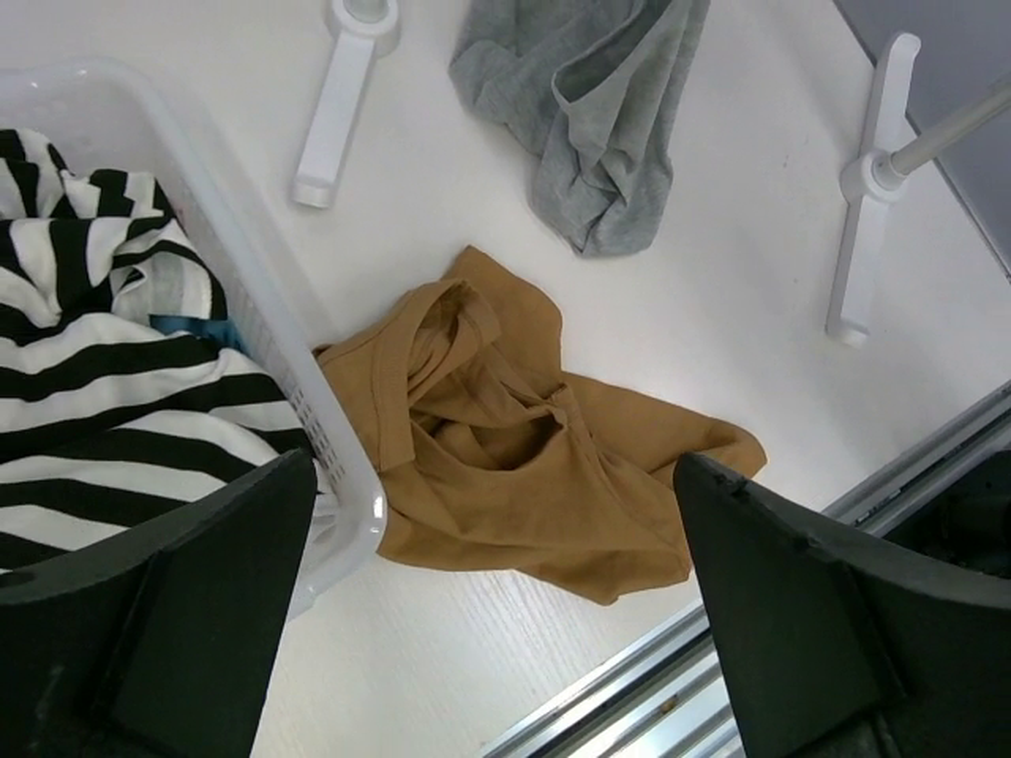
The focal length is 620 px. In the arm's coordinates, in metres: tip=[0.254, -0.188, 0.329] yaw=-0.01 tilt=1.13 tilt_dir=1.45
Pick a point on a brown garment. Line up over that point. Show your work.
Brown garment: at (522, 465)
Where the gripper would land: (406, 512)
Gap right in the image ≈ 0.080 m
Gap up in the image ≈ 0.035 m
Image right, in the arm's axes = (cos(yaw), sin(yaw)) = (cos(-0.01), sin(-0.01)) = (1.000, -0.010)
Image up, in the arm's axes = (-sin(yaw), cos(yaw)) = (0.010, 1.000)
Move = gap right * image right + gap up * image up = 0.080 * (1.000, -0.010) + 0.035 * (0.010, 1.000) = (0.080, 0.034) m
New position = tip + move = (0.254, -0.188) + (0.080, 0.034) = (0.334, -0.154) m
Distance to move = sqrt(0.080^2 + 0.034^2) = 0.087 m
Lined up already (within 0.02 m)? 0.087 >= 0.02, so no
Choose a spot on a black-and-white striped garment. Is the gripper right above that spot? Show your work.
Black-and-white striped garment: at (128, 422)
Where the gripper would land: (406, 512)
Gap right in the image ≈ -0.162 m
Gap up in the image ≈ 0.043 m
Image right, in the arm's axes = (cos(yaw), sin(yaw)) = (cos(-0.01), sin(-0.01)) = (1.000, -0.010)
Image up, in the arm's axes = (-sin(yaw), cos(yaw)) = (0.010, 1.000)
Move = gap right * image right + gap up * image up = -0.162 * (1.000, -0.010) + 0.043 * (0.010, 1.000) = (-0.162, 0.045) m
New position = tip + move = (0.254, -0.188) + (-0.162, 0.045) = (0.092, -0.143) m
Distance to move = sqrt((-0.162)^2 + 0.045^2) = 0.168 m
Lined up (within 0.02 m)? 0.168 >= 0.02, so no
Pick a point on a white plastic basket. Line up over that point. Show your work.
White plastic basket: at (100, 111)
Where the gripper would land: (406, 512)
Gap right in the image ≈ -0.206 m
Gap up in the image ≈ 0.236 m
Image right, in the arm's axes = (cos(yaw), sin(yaw)) = (cos(-0.01), sin(-0.01)) = (1.000, -0.010)
Image up, in the arm's axes = (-sin(yaw), cos(yaw)) = (0.010, 1.000)
Move = gap right * image right + gap up * image up = -0.206 * (1.000, -0.010) + 0.236 * (0.010, 1.000) = (-0.204, 0.238) m
New position = tip + move = (0.254, -0.188) + (-0.204, 0.238) = (0.050, 0.050) m
Distance to move = sqrt((-0.204)^2 + 0.238^2) = 0.313 m
Lined up already (within 0.02 m)? 0.313 >= 0.02, so no
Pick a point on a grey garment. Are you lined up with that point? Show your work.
Grey garment: at (585, 78)
Where the gripper would land: (406, 512)
Gap right in the image ≈ 0.103 m
Gap up in the image ≈ 0.302 m
Image right, in the arm's axes = (cos(yaw), sin(yaw)) = (cos(-0.01), sin(-0.01)) = (1.000, -0.010)
Image up, in the arm's axes = (-sin(yaw), cos(yaw)) = (0.010, 1.000)
Move = gap right * image right + gap up * image up = 0.103 * (1.000, -0.010) + 0.302 * (0.010, 1.000) = (0.106, 0.301) m
New position = tip + move = (0.254, -0.188) + (0.106, 0.301) = (0.360, 0.113) m
Distance to move = sqrt(0.106^2 + 0.301^2) = 0.319 m
Lined up (within 0.02 m)? 0.319 >= 0.02, so no
